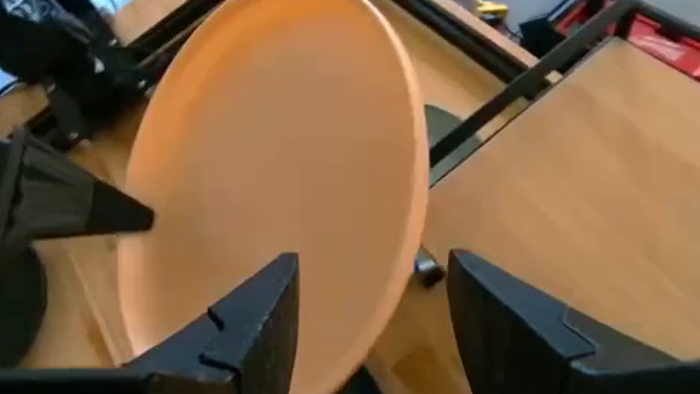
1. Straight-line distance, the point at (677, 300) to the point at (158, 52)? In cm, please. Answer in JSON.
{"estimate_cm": 62.1}
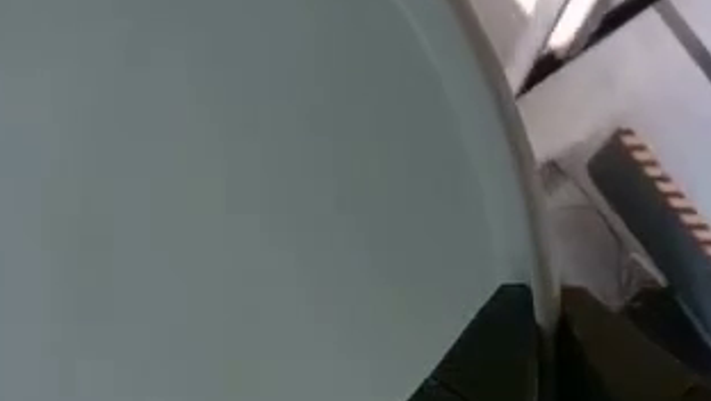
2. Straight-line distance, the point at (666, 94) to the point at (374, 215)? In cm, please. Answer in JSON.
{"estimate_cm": 220.7}
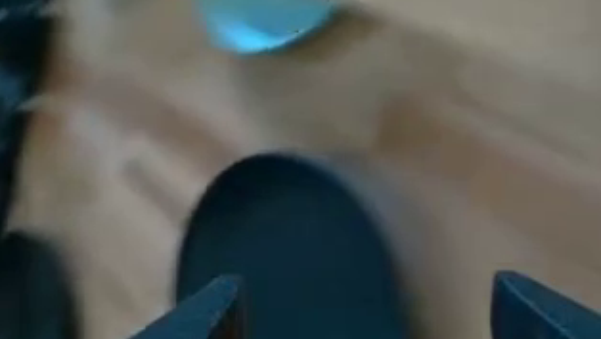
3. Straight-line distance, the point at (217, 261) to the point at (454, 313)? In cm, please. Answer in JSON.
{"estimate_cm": 17.7}
